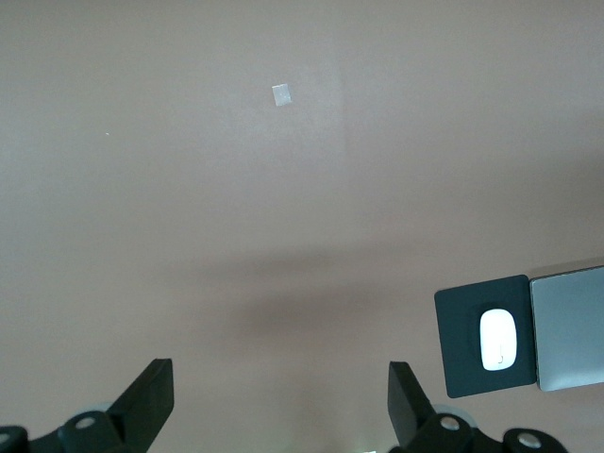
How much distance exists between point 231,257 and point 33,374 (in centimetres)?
41.5

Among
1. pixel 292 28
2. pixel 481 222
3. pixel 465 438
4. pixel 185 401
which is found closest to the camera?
pixel 465 438

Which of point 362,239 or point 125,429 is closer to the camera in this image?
point 125,429

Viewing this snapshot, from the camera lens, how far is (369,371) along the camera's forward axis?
64.6 centimetres

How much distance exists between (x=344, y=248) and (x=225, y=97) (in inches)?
12.03

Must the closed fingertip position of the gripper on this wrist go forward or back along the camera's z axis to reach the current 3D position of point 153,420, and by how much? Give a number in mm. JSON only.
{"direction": "back", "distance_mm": 32}

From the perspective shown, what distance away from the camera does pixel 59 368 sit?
63.8 cm

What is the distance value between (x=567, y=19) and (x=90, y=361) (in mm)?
954

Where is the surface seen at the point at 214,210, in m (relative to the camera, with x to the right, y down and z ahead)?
(-0.146, -0.032, 0.594)

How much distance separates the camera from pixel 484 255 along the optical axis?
0.612 m

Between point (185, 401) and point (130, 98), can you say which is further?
point (185, 401)

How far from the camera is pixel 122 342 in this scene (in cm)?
63.1

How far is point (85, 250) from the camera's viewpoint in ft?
1.975

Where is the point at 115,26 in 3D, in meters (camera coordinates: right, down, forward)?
(-0.284, -0.306, 0.543)

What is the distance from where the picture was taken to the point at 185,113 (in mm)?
567

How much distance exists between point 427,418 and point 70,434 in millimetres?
103

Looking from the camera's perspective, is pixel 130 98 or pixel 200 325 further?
pixel 200 325

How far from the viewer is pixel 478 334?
2.080 feet

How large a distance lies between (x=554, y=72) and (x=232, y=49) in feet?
1.632

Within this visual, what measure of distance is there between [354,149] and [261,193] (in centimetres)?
16.3

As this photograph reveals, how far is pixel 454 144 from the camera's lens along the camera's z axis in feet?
1.902

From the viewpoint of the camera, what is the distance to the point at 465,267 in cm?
61.5

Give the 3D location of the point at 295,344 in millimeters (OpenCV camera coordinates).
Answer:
(-16, 199, 636)

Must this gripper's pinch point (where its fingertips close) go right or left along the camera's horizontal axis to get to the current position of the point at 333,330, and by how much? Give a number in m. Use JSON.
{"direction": "right", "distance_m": 0.060}

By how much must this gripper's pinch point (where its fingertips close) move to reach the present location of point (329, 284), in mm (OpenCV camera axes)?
(52, 29, 453)

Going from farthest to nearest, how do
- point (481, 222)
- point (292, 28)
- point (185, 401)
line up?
point (185, 401), point (481, 222), point (292, 28)

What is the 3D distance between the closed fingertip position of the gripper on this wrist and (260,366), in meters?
0.514
